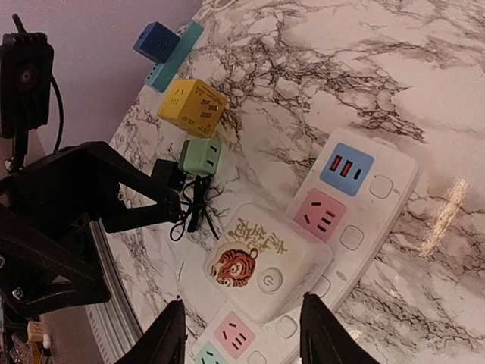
1. When packing items in order from the camera's right side to its left side, would the gripper be packed after the power strip @ (x=349, y=201)?
yes
2. In pixel coordinates, is x of the power strip @ (x=349, y=201) minus x of the white tiger-printed cube plug @ (x=265, y=261) negative or positive?
positive
3. Which of the white tiger-printed cube plug @ (x=265, y=261) or the power strip @ (x=349, y=201) leaves more empty space between itself and the bottom of the image?
the power strip
4. Reading the photo as a north-up map, which of the power strip @ (x=349, y=201) or the white tiger-printed cube plug @ (x=265, y=261) would you reach first when walking in from its northern edge?
the power strip
